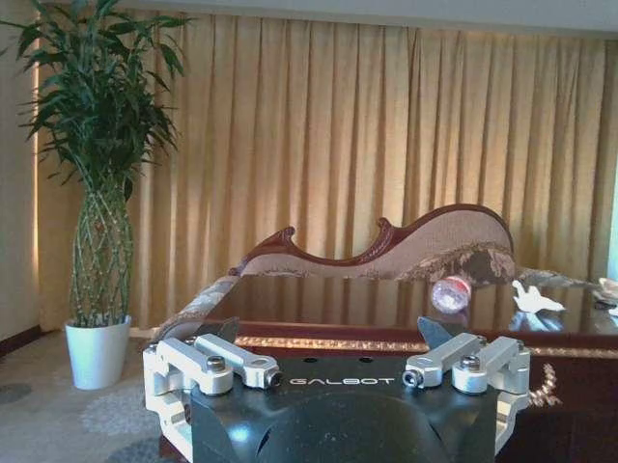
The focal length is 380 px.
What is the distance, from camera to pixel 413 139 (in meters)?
2.811

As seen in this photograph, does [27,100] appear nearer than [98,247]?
No

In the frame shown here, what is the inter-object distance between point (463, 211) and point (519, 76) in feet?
4.562

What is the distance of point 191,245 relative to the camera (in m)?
2.777

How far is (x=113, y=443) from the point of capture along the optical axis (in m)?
1.595

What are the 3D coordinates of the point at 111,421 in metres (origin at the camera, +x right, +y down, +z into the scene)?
(-0.924, 0.857, 1.749)

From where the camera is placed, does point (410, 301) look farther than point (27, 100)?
No

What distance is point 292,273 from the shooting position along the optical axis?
2.044 m

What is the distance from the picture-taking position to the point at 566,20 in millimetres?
2450

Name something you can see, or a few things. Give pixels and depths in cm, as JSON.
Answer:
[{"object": "potted plant", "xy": [102, 174], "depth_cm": 202.5}]

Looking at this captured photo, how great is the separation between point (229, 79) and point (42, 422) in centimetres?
229.5

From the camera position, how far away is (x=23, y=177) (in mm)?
2545

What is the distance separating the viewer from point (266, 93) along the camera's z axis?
272.3 centimetres

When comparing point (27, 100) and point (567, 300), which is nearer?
point (567, 300)

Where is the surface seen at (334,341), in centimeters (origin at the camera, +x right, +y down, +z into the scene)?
(4.2, 18.4, 66.3)

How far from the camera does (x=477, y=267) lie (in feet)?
6.614

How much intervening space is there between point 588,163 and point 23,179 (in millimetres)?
4063

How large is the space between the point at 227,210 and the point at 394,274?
1.297 meters
